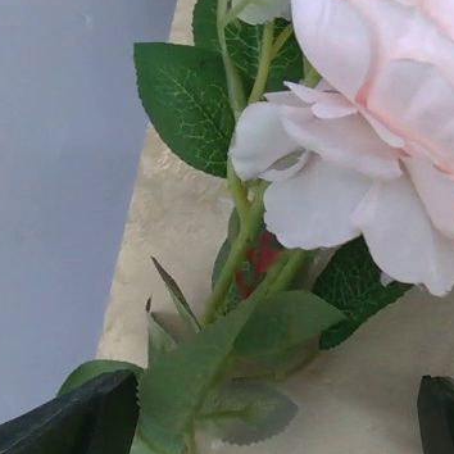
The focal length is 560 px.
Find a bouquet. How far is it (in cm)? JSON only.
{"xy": [367, 103], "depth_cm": 10.2}
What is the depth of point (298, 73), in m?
0.136
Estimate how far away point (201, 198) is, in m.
0.180
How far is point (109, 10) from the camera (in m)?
0.189
